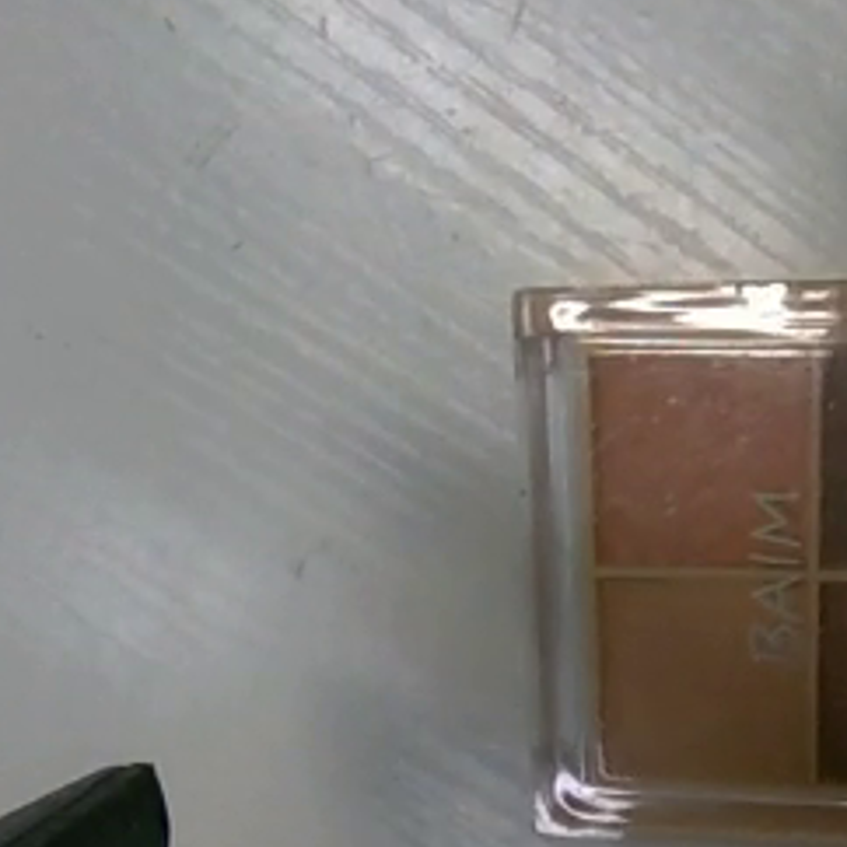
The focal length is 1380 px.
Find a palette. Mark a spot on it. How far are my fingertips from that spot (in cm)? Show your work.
Where the fingertips would meet: pixel (543, 804), depth: about 14.9 cm
Palette: pixel (827, 498), depth: about 16.1 cm
Ahead = object depth - fingertip depth = 16.1 - 14.9 = 1.2 cm
Right of the fingertips: about 3.3 cm
Down from the fingertips: about -3.4 cm
Straight-line distance = sqrt(ahead^2 + right^2 + down^2) = sqrt(1.2^2 + 3.3^2 + (-3.4)^2) = 4.9 cm
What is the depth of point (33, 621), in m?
0.19
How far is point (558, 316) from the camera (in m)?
0.16
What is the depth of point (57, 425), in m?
0.18
